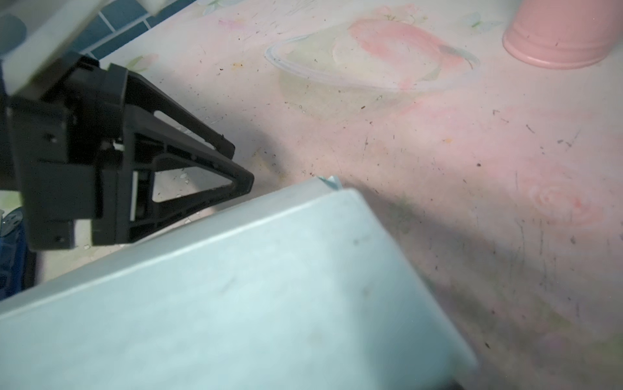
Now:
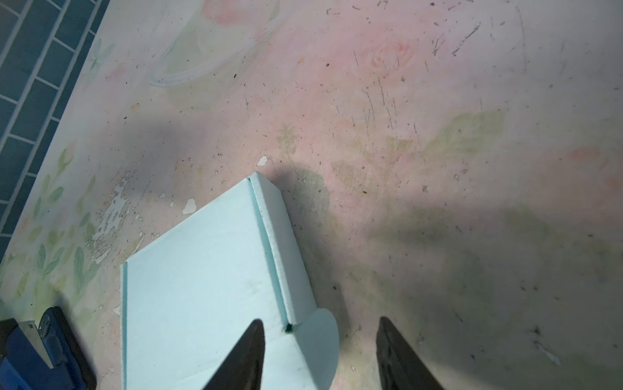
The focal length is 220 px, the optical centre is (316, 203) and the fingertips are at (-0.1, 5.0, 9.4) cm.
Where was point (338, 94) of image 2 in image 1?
[483, 204]
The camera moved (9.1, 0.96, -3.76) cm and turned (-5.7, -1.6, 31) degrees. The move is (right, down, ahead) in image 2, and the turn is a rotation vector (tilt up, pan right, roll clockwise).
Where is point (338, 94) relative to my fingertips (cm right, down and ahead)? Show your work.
Same point in image 1: (483, 204)
Lens distortion: small
With the camera's turn undone = (483, 204) rotated by (5.7, 1.6, -31) degrees = (466, 91)
Shift in x = 466 - 338 = 128 px
Pixels from centre = 466 - 316 = 150 px
Depth = (focal length * move right - pixels from centre * move ahead) / shift = (220 * 9.1 - 150 * (-3.76)) / 128 = (2002 - (-564)) / 128 = 2566 / 128 = 20.0 cm
Right of the camera: about 2.0 cm
Down from the camera: about -9.3 cm
Offset = (right, down, depth) - fingertips = (2.0, -9.3, 20.0) - (-0.1, 5.0, 9.4) = (2.1, -14.3, 10.6) cm
Would closing now pinch that exact spot? no
